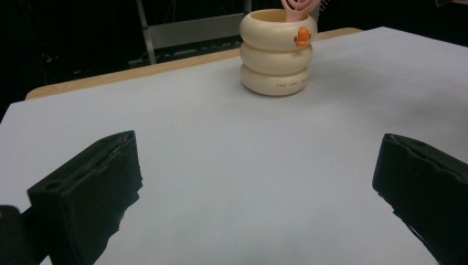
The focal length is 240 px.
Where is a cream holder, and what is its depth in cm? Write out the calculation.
Position in the image: (277, 52)
Opposite edges: (241, 46), (311, 58)
Apparent size = √((311 − 241)² + (58 − 46)²) = 71 px
True size ≈ 9.6 cm
Depth = focal length × true size / apparent size = 240 × 9.6 / 71 = 32.5 cm
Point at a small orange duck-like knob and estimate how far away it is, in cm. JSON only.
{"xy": [301, 40], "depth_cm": 29.2}
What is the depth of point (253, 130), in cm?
28.5
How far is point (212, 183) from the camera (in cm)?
22.4
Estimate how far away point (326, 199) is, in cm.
20.7
